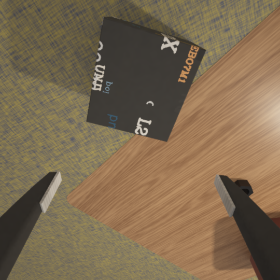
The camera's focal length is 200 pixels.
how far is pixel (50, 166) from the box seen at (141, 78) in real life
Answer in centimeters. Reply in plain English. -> About 20.5 centimetres apart.
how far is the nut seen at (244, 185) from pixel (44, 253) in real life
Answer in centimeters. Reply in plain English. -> About 40.9 centimetres apart.
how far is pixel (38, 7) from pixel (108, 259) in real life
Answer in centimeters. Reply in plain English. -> About 44.9 centimetres apart.
